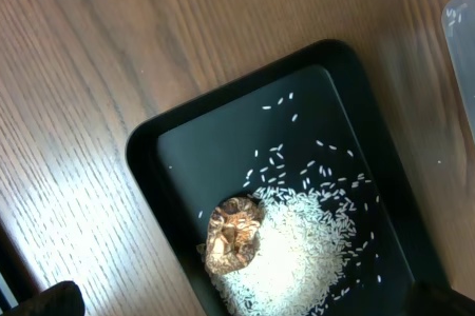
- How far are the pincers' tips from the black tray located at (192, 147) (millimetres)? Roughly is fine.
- 202 mm
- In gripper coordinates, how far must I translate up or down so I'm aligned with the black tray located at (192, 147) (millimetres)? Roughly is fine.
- 32 mm down
